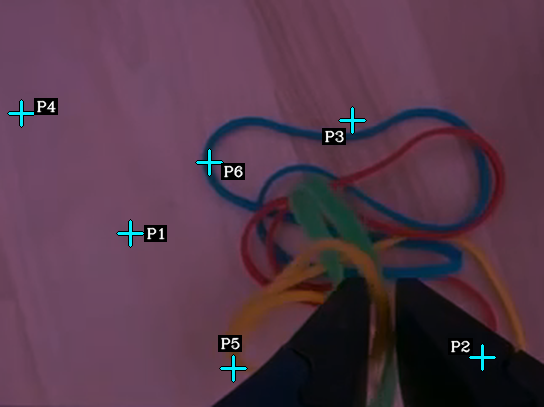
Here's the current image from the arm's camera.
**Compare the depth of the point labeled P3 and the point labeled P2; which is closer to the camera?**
The point labeled P2

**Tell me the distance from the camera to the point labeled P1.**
About 6.5 in

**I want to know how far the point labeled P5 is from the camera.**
About 6.2 in

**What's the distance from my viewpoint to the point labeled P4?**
About 6.8 in

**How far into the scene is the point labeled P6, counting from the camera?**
About 6.4 in

